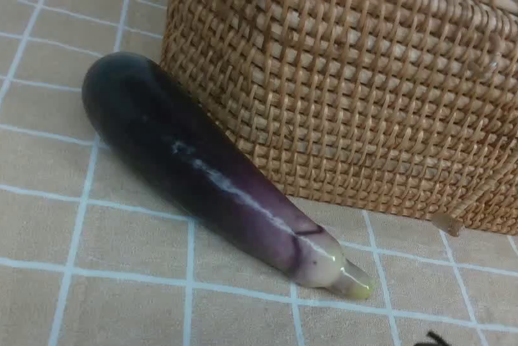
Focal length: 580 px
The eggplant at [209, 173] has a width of 3.7 centimetres.
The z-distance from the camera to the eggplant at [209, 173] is 25.5 centimetres.
